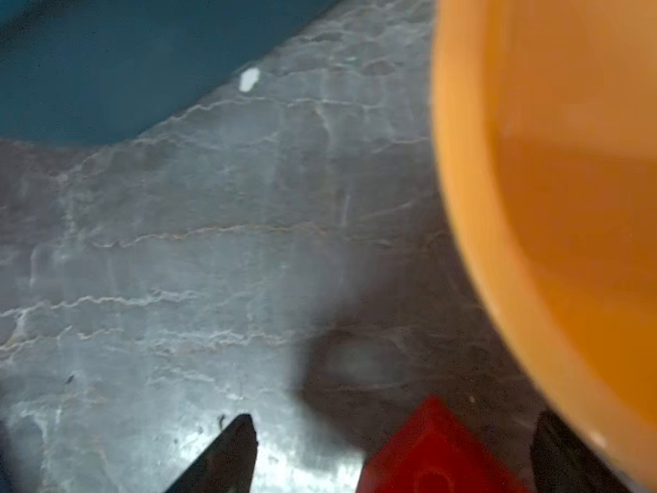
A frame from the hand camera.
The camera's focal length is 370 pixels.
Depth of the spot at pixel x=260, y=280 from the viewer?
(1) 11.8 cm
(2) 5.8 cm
1
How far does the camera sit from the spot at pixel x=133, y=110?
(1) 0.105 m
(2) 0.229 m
1
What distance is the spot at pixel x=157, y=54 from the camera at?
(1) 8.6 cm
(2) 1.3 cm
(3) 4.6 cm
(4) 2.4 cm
1
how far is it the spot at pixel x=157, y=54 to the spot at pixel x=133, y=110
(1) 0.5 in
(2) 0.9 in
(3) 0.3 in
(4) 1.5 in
2
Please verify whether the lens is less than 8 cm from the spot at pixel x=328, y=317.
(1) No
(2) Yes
1
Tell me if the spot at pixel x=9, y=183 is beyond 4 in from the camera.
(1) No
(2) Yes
2
